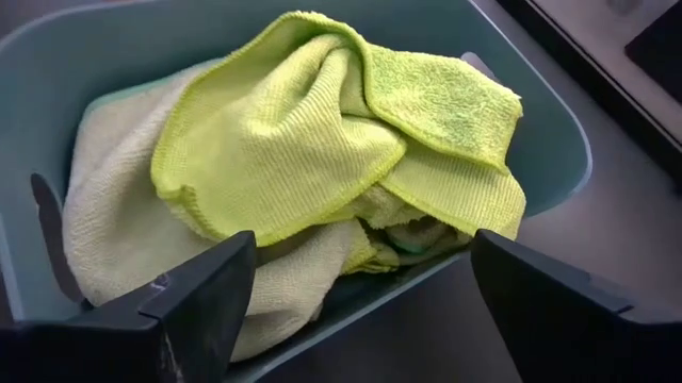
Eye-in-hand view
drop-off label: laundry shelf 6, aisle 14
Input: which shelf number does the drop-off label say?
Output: the label says shelf 6.
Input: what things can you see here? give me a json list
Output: ["yellow-green cloth", "cream cloth", "blue-green bin", "black gripper fingers"]
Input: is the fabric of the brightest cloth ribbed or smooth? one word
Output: ribbed
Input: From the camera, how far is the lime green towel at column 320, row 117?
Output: 13.8cm, roughly.
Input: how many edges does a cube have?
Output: twelve edges
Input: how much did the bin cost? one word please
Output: unknown
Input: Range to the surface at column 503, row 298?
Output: 9.0cm from the camera.
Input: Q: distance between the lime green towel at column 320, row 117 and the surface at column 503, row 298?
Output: It comes to 9.0cm.
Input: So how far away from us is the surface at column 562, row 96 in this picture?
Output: Depth: 42.4cm.
